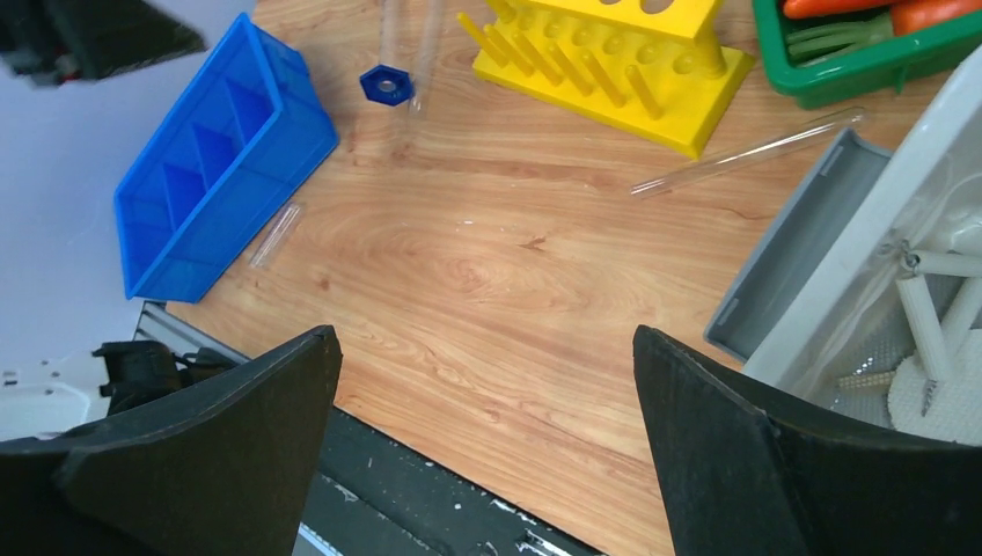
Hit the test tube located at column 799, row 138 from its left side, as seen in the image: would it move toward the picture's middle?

No

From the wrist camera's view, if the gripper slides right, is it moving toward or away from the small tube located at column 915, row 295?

Toward

